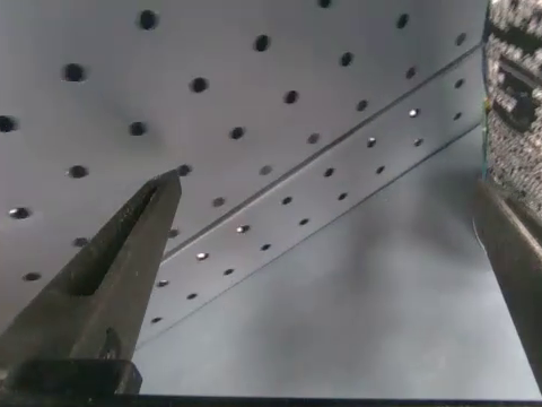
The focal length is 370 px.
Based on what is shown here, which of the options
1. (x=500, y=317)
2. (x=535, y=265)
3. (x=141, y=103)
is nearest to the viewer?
(x=535, y=265)

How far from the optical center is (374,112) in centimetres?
16.2

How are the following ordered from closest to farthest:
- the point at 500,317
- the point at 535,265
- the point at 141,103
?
1. the point at 535,265
2. the point at 141,103
3. the point at 500,317

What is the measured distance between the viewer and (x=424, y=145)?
0.189 metres

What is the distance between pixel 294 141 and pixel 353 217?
0.219 ft

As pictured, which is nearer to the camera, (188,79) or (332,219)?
(188,79)

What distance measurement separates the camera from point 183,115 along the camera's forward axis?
5.08 inches

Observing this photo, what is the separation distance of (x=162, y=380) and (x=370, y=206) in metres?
0.144

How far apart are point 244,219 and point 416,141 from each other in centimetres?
9.7

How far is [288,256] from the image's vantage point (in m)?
0.204

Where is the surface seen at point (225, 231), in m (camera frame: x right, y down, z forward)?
(-0.021, 0.013, 0.175)

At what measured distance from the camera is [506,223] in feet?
0.328

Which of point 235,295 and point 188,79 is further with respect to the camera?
point 235,295

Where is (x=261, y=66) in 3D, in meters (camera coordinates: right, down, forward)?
(-0.003, -0.047, 0.127)

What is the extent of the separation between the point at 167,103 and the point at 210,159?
29mm

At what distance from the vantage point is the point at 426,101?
16.9 centimetres

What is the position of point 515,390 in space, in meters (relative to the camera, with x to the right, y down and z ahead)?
(0.099, 0.076, 0.142)

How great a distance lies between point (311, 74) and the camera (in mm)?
137

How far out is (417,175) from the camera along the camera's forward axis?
7.75 inches

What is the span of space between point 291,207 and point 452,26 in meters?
0.104

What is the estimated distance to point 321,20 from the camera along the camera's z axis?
12.5cm

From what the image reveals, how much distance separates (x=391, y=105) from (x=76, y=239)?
14.1 centimetres
